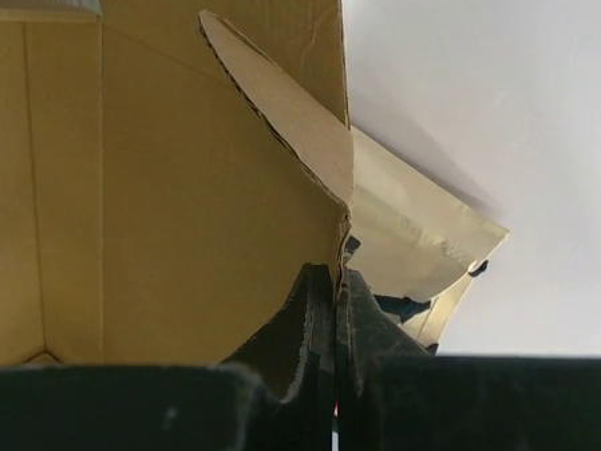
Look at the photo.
Quick one: depth of the spot at (23, 275)?
(a) 37 centimeters (b) 18 centimeters
Answer: (a)
Can you tell how far the spot at (224, 94) is from the camera?
(a) 21 centimeters (b) 13 centimeters (c) 33 centimeters (d) 54 centimeters
Answer: (a)
Find the depth of the spot at (93, 349).
(a) 22 centimeters (b) 37 centimeters (c) 13 centimeters (d) 61 centimeters
Answer: (b)
